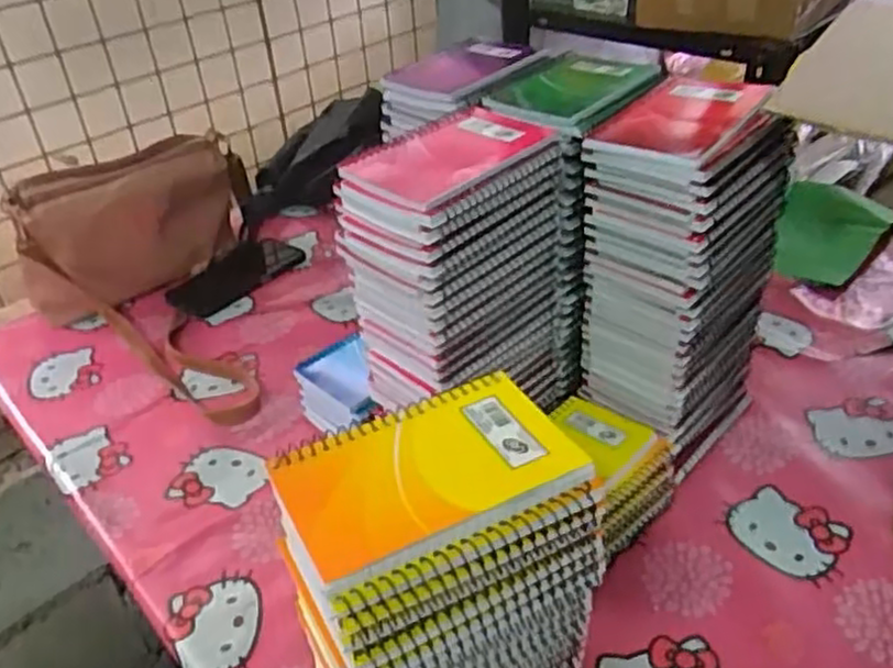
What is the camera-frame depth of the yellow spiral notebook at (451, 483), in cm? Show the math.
Opposite edges: (286, 537), (555, 423)
Physical size parallel to the image plane ≈ 13.6 cm
Size in pixels = √((555 - 286)² + (537 - 423)²) = 292 px
Focal length ≈ 790 px
Depth = focal length × physical size / size in pixels = 790 × 13.6 / 292 = 36.8 cm
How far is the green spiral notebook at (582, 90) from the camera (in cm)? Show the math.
Opposite edges: (482, 102), (661, 72)
Physical size parallel to the image plane ≈ 14.2 cm
Size in pixels = √((661 - 482)² + (102 - 72)²) = 181 px
Depth = focal length × physical size / size in pixels = 790 × 14.2 / 181 = 62.0 cm
